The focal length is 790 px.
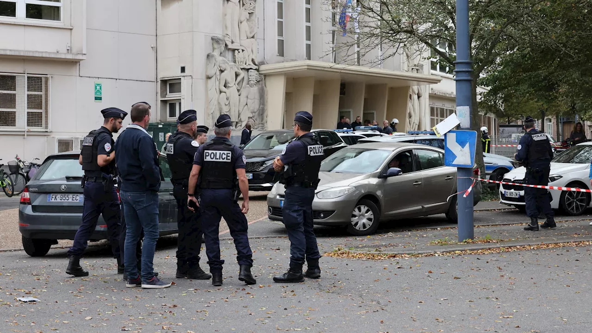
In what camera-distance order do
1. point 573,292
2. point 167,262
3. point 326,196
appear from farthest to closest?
point 326,196 → point 167,262 → point 573,292

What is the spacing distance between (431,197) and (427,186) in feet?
0.75

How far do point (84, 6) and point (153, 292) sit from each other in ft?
71.3

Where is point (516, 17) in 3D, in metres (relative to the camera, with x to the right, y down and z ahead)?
(5.20, -3.51, 18.69)

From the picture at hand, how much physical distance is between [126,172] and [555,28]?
46.2 feet

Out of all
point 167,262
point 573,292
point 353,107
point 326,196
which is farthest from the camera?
point 353,107

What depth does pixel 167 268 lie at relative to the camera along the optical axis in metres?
9.39

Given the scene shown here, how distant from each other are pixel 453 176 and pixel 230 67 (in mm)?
17102

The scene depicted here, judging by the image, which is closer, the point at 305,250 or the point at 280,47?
the point at 305,250

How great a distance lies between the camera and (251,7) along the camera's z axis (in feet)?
102

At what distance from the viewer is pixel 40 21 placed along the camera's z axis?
2692 cm

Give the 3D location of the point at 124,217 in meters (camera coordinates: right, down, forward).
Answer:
(-1.78, 0.53, 8.23)

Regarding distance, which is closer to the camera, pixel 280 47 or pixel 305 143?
pixel 305 143

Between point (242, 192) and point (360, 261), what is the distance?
7.61 ft

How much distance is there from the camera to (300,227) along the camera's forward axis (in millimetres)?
8289

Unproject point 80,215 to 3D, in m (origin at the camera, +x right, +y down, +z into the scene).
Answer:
(-2.75, 0.63, 10.08)

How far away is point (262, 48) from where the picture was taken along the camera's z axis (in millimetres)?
31906

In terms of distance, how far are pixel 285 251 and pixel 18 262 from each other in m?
3.49

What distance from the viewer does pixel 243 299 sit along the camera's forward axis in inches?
289

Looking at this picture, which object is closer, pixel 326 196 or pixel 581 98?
pixel 326 196

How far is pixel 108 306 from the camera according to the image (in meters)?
7.04

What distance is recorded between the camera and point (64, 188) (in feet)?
33.6

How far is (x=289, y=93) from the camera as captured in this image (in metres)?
34.2
